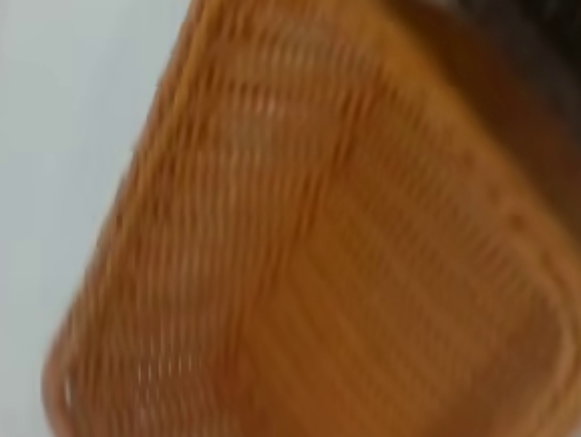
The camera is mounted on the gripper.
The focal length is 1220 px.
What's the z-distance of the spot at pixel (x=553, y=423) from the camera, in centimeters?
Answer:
34.5 centimetres
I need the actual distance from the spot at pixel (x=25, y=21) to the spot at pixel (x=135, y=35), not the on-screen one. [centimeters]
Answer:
10.9 centimetres
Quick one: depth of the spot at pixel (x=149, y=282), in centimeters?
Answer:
53.4 centimetres
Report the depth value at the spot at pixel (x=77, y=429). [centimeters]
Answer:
55.8 centimetres
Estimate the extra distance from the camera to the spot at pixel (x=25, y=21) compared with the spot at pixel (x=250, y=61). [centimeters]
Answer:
26.4 centimetres
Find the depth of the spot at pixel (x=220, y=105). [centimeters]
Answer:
46.3 centimetres
